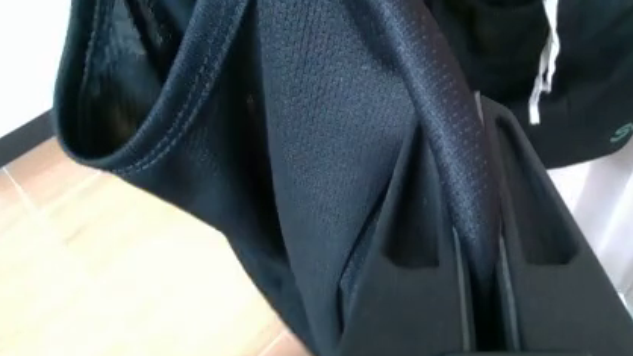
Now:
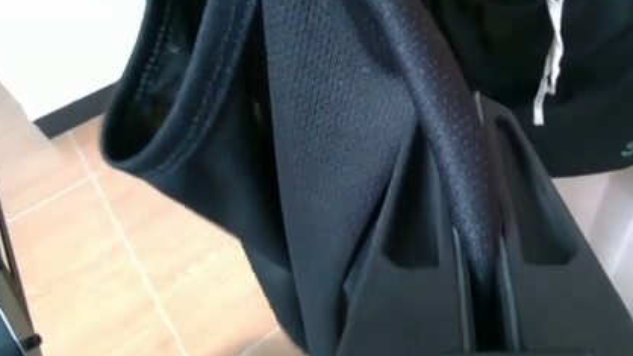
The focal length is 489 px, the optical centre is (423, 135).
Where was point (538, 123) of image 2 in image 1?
[534, 122]
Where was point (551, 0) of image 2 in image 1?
out of view
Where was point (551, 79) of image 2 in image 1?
[547, 77]
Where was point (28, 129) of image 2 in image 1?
out of view
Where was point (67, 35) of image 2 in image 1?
out of view
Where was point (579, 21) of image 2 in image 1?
[571, 17]
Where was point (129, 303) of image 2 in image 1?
[99, 347]
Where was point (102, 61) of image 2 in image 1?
[33, 87]
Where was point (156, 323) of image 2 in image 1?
out of view
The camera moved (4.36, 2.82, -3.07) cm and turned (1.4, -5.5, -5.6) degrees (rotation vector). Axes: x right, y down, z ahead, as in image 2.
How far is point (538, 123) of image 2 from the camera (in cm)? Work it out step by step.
In image 1: (534, 122)
Lens distortion: small
Without the rotation = (534, 122) rotated by (-1.4, 5.5, 5.6) degrees = (585, 147)
Parallax in x = 585 - 538 = 47 px
Pixels from centre = 585 - 423 = 162 px
Depth = (focal length × move right - pixels from centre × move ahead) / parallax = (489 × 4.36 - 162 × (-3.07)) / 47 = (2132.04 - (-497.34)) / 47 = 2629.38 / 47 = 55.9 cm
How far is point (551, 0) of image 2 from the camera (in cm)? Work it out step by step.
In image 1: out of view, so can't triangulate
Depth ≈ 46.3 cm
